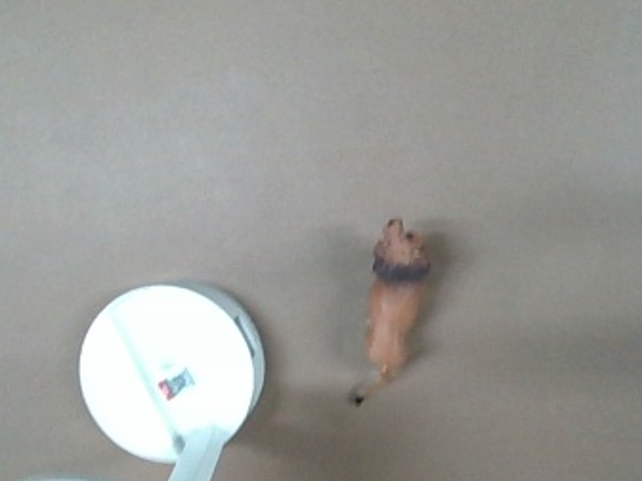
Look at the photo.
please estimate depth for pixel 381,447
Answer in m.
I'd estimate 0.493 m.
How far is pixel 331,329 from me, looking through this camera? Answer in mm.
About 491 mm.
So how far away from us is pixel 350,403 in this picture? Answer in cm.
About 49.4 cm.
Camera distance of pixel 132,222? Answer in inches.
Approximately 19.8 in.
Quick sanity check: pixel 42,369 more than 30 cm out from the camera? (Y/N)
Y
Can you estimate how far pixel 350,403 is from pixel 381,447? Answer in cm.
Just about 3.7 cm.
